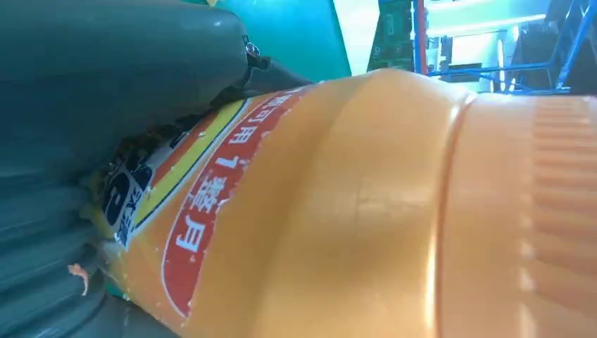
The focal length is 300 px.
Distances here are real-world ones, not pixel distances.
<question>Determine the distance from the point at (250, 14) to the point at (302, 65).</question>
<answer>220 millimeters</answer>
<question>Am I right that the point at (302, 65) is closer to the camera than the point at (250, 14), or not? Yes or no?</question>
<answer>no</answer>
